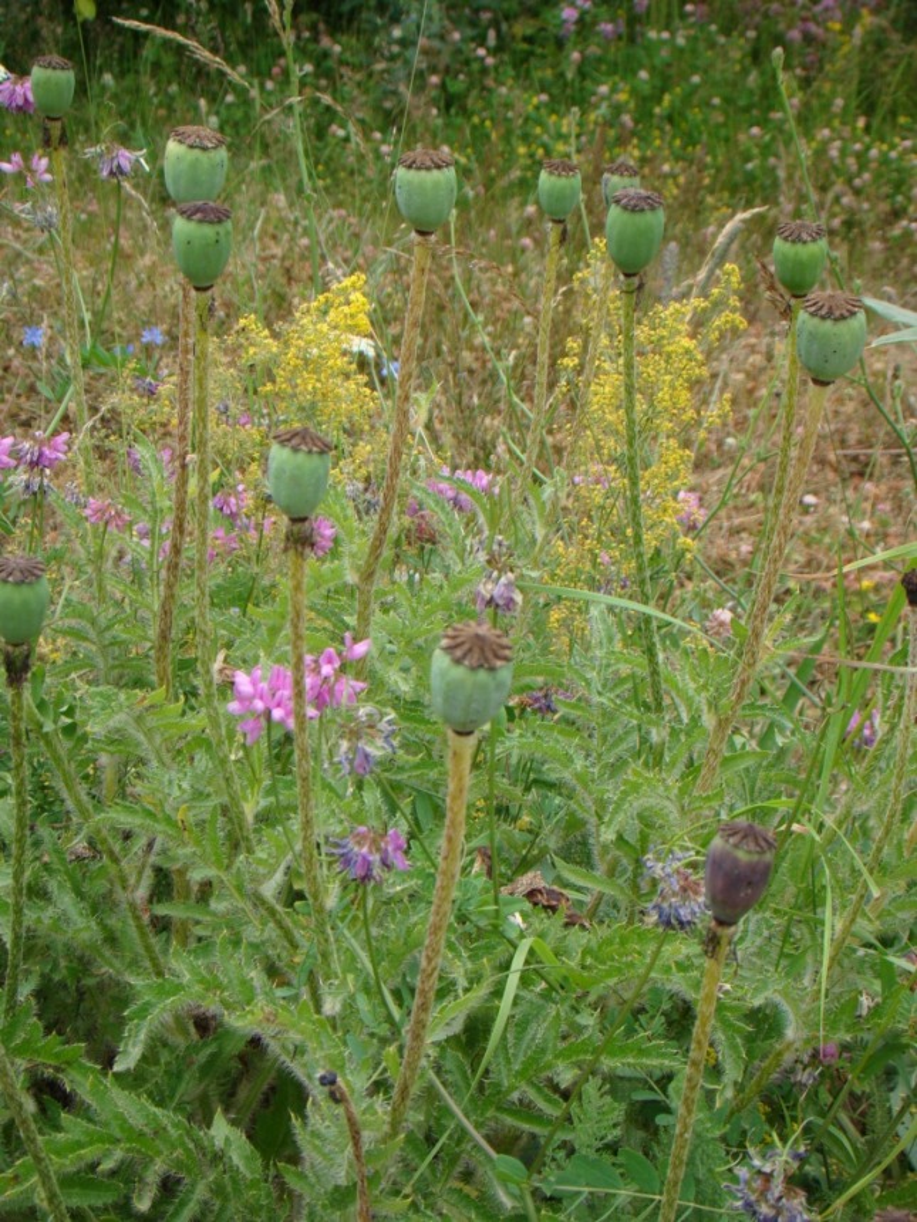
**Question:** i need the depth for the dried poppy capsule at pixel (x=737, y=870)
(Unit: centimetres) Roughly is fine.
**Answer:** around 58 centimetres

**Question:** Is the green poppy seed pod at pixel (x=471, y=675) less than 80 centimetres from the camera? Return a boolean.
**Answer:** true

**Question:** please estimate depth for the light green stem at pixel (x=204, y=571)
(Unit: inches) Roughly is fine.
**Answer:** around 28 inches

